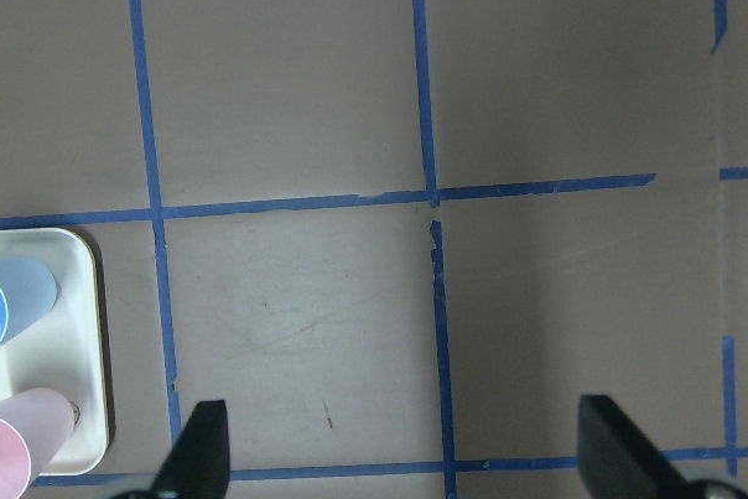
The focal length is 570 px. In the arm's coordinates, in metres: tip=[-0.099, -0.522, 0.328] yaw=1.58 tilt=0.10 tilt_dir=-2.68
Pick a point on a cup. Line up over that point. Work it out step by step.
Cup: at (3, 294)
Going straight down, the gripper lands at: (390, 262)
Error right in the image: about -0.292 m
Error up in the image: about -0.009 m
Image right, in the arm's axes = (cos(yaw), sin(yaw)) = (cos(1.58), sin(1.58)) = (-0.009, 1.000)
Image up, in the arm's axes = (-sin(yaw), cos(yaw)) = (-1.000, -0.009)
Move = error right * image right + error up * image up = -0.292 * (-0.009, 1.000) + (-0.009) * (-1.000, -0.009) = (0.012, -0.292) m
Goal = tip + move = (-0.099, -0.522) + (0.012, -0.292) = (-0.087, -0.814) m
Distance to move = sqrt(0.012^2 + (-0.292)^2) = 0.292 m
Lined up already (within 0.02 m)? 0.292 >= 0.02, so no
